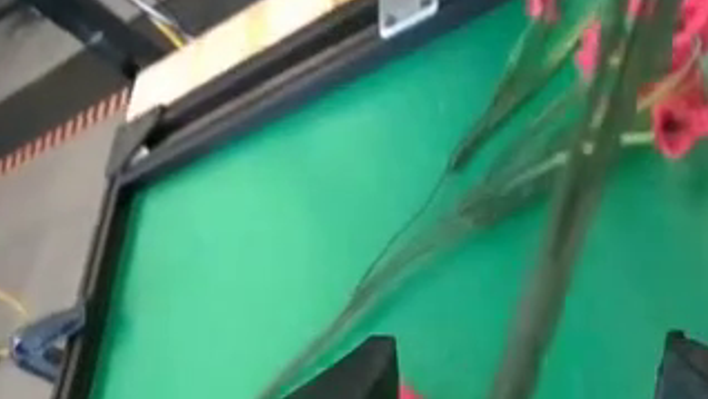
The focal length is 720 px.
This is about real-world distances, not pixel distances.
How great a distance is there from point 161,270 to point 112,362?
7.6cm

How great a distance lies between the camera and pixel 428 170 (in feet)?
1.504

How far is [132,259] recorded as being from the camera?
61.5 cm

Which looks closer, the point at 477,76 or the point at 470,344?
the point at 470,344

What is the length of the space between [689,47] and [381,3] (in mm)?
261

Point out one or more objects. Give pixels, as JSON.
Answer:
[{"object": "green stem", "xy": [582, 215]}]

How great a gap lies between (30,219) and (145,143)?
2395 millimetres

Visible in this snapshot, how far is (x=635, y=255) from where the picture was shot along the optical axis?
0.337 m

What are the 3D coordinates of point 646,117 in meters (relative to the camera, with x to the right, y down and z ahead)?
(0.146, -0.042, 0.346)

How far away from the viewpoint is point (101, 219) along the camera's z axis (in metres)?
0.654

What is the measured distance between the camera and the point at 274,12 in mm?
673

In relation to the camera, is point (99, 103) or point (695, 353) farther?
point (99, 103)

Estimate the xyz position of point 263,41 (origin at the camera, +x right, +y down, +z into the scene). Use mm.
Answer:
(-76, -138, 664)

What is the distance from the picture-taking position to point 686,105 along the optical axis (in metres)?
0.334

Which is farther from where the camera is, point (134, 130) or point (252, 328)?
point (134, 130)

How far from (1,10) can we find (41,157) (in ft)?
4.214

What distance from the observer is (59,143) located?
3.033 m

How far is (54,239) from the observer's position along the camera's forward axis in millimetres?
2658
